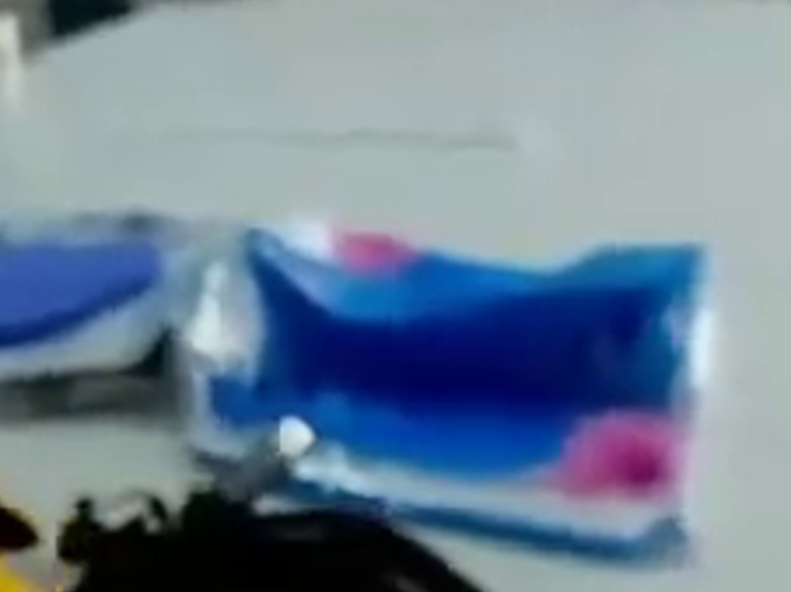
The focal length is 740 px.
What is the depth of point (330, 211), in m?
0.310
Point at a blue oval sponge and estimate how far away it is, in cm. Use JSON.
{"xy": [33, 288], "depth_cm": 24.2}
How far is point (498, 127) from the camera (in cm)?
38.6
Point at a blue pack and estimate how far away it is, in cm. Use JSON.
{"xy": [512, 401], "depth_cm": 19.3}
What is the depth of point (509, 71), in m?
0.483
